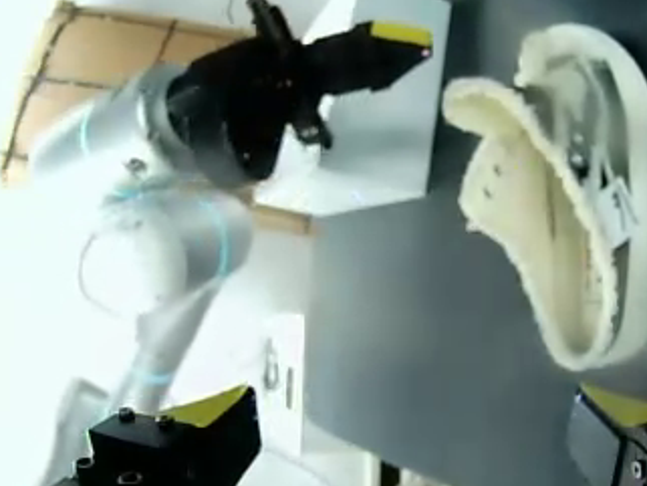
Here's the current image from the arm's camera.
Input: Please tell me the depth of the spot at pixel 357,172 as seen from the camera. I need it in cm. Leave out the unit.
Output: 47.4
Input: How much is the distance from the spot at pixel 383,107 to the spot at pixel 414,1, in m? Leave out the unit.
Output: 0.172
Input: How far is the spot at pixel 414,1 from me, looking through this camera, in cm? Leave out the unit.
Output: 50.1
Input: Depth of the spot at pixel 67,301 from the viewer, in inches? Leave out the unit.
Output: 54.1
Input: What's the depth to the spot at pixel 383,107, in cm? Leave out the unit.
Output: 48.5
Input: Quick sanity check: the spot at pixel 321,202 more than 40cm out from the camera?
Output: yes
